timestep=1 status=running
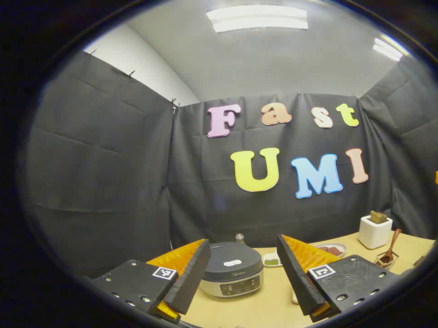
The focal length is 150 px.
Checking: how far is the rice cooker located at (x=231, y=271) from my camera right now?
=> 287 mm.
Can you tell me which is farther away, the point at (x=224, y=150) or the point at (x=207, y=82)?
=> The point at (x=207, y=82).
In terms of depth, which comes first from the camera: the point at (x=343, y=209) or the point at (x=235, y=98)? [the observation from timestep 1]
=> The point at (x=343, y=209).
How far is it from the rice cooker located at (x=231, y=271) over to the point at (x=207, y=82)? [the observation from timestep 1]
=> 3233 mm.
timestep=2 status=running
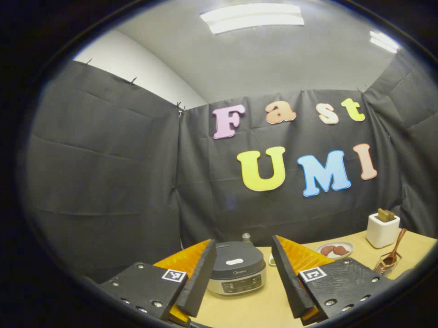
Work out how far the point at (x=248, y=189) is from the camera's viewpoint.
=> 997 mm.
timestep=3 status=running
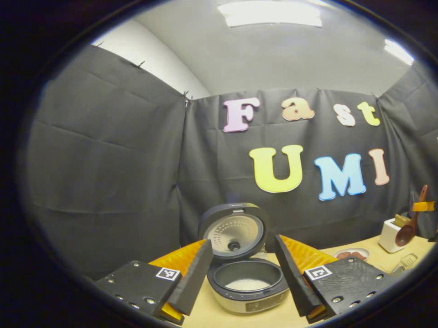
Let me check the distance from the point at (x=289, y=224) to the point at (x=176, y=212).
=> 783 mm.
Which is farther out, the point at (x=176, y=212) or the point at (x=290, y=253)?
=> The point at (x=176, y=212).
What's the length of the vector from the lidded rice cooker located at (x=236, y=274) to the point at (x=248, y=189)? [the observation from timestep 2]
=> 739 mm.
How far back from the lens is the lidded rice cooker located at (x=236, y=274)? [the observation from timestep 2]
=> 292 mm.
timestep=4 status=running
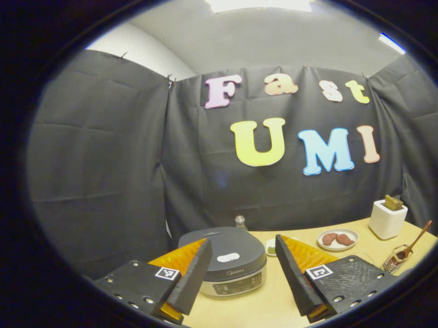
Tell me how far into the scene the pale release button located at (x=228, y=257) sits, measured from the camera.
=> 284 mm.
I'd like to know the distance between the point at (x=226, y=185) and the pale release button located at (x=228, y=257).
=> 631 mm.
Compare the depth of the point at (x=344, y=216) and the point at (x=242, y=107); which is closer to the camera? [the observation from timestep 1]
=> The point at (x=344, y=216).
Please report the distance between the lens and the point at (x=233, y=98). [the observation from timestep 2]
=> 1371 mm.
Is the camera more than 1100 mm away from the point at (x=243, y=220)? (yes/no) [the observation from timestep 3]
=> No.
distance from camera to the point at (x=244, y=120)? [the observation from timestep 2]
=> 1216 mm.
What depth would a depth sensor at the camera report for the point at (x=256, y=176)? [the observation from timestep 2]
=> 996 mm.
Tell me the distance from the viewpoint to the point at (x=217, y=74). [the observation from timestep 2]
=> 2376 mm.
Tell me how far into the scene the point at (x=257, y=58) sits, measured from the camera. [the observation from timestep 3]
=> 1798 mm.
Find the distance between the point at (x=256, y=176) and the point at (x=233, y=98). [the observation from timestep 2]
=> 958 mm.
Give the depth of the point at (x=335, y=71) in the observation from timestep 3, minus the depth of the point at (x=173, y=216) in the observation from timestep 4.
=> 312 mm.
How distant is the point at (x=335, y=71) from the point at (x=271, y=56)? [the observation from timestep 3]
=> 1147 mm.
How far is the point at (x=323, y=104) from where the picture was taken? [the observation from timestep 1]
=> 1013 mm.
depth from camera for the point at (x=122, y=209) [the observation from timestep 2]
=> 739 mm.
